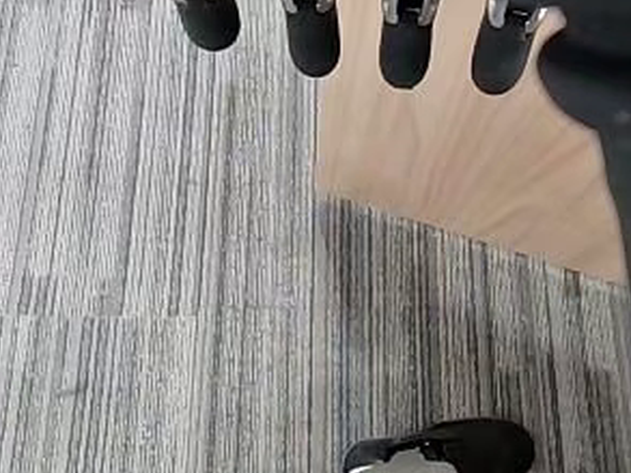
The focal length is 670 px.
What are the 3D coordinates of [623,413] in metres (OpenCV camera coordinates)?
(0.305, 0.176, 0.654)

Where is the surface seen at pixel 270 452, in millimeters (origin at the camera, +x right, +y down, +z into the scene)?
(-41, 202, 637)

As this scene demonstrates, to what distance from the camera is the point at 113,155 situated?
73.3 cm

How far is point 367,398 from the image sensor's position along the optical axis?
0.653m

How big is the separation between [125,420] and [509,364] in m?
0.373

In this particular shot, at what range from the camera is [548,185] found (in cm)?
51.7

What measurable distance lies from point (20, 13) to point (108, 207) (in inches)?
10.28

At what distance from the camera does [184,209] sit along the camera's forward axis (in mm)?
714

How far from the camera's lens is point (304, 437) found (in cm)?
64.2

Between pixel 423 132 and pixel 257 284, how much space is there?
0.270 meters

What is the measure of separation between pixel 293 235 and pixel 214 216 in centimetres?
8.5

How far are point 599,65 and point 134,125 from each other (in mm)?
728

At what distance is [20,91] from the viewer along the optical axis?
756 millimetres

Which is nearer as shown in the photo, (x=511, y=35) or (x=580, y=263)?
(x=511, y=35)

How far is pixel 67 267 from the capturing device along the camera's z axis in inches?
27.22

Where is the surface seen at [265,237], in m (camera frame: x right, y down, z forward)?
(-0.050, 0.001, 0.706)

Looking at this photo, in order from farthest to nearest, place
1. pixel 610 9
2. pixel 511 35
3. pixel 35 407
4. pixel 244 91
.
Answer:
pixel 244 91
pixel 35 407
pixel 511 35
pixel 610 9

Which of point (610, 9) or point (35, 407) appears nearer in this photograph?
point (610, 9)

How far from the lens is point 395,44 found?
179 millimetres

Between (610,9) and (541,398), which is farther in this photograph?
(541,398)

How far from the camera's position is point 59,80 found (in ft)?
2.499

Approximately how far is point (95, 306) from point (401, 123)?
0.366 m

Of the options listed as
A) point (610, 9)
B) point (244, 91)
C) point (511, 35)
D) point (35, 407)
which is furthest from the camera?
point (244, 91)
